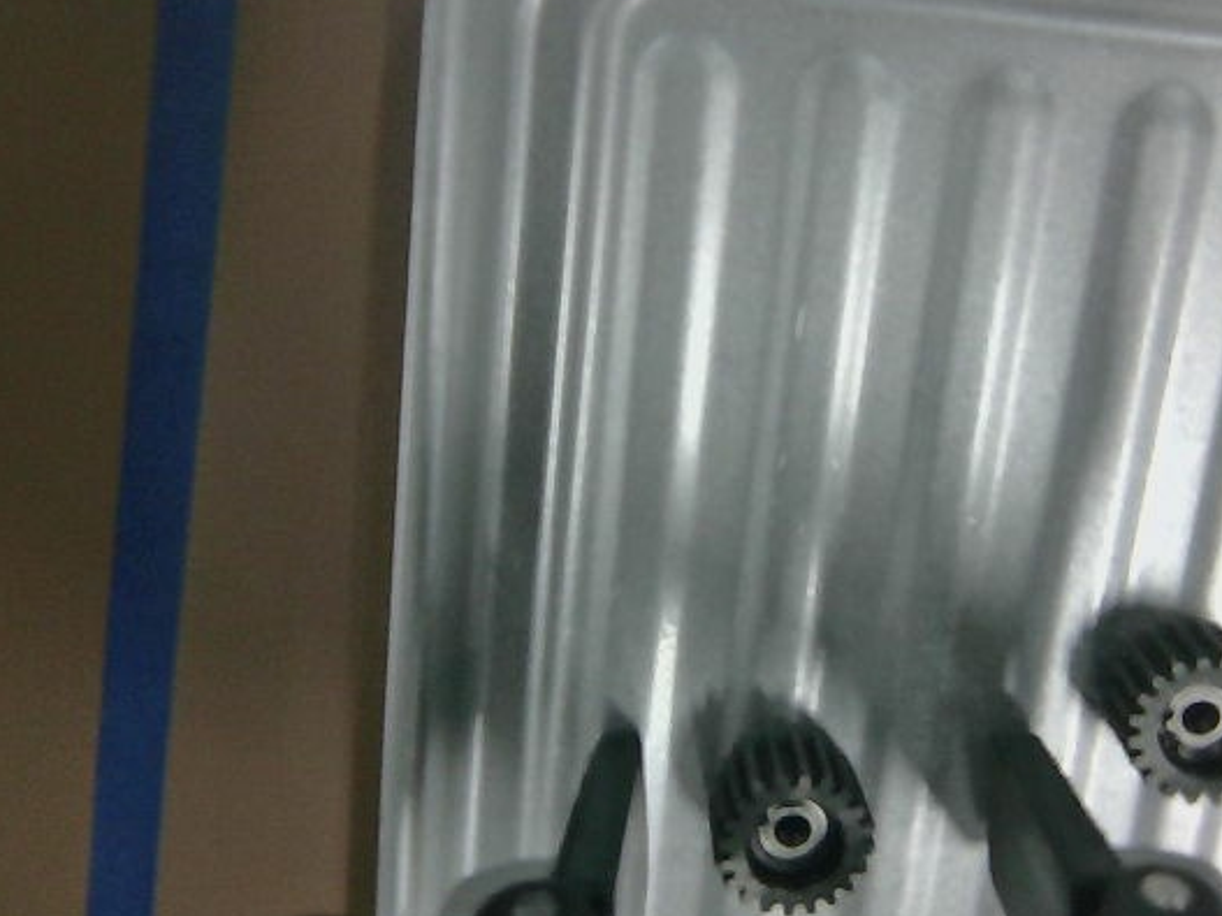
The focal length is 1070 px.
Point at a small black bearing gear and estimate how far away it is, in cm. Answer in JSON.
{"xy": [787, 812], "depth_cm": 14.4}
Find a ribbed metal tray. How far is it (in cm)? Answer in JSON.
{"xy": [947, 246], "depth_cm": 13.8}
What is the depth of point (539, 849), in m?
0.154
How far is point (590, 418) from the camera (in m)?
0.142
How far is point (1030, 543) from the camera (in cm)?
14.5
